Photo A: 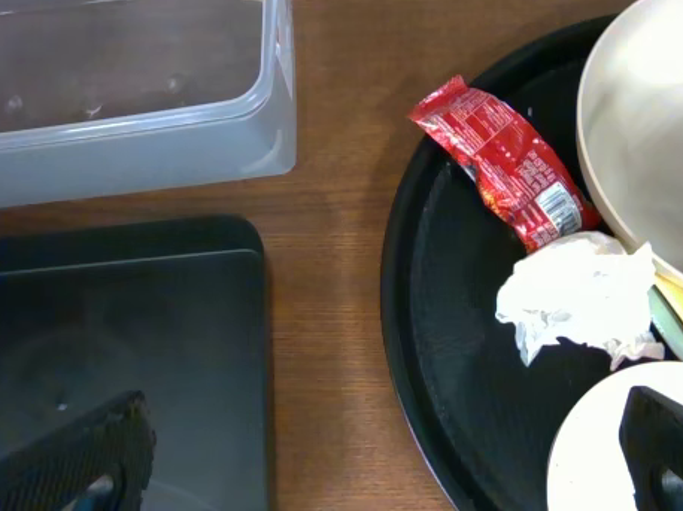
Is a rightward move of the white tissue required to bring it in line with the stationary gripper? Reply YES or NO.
NO

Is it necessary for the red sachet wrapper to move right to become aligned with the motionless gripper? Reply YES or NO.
NO

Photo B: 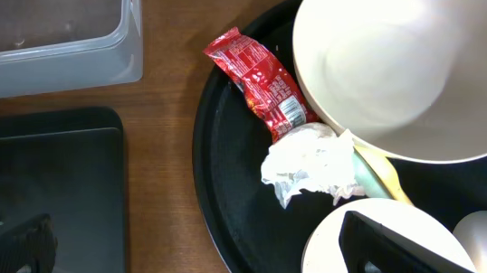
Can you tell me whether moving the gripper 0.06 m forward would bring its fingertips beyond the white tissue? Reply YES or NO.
NO

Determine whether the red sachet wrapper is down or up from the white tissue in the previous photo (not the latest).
up

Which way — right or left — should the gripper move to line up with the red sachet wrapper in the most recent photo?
right

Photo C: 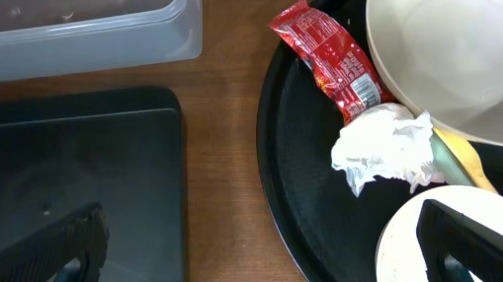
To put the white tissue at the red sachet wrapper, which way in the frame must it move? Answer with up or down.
up

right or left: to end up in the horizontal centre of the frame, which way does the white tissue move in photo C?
left

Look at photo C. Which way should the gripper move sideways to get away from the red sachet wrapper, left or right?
left

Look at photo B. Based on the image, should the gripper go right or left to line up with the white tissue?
right

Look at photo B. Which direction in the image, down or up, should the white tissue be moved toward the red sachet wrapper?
up

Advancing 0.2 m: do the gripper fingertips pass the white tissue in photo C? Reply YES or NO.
YES

